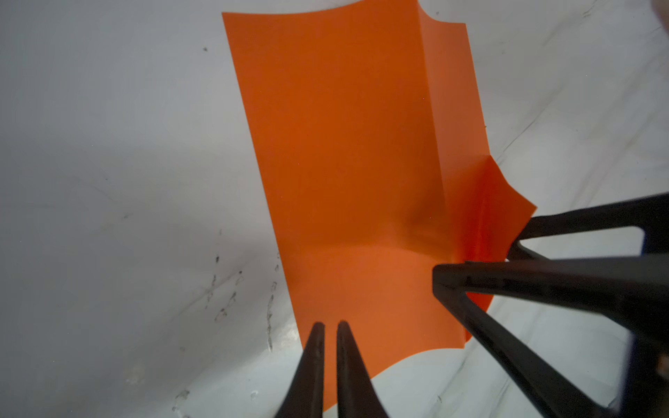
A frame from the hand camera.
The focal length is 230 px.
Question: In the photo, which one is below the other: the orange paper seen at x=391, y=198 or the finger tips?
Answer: The finger tips appear below the orange paper seen at x=391, y=198 in the photo.

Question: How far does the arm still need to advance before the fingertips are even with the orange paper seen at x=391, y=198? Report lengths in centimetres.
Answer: Moving straight along its axis, the tool tip reaches the level of the orange paper seen at x=391, y=198 after 7.1 centimetres.

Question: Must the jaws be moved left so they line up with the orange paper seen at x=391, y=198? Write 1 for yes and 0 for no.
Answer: 0

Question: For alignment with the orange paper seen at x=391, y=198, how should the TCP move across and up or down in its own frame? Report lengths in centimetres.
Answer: The in-plane displacement from the gripper axis to the orange paper seen at x=391, y=198 amounts to 4.0 centimetres right and 2.5 centimetres up.

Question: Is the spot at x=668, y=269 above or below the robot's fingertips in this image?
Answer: The spot at x=668, y=269 appears above the robot's fingertips in the image.

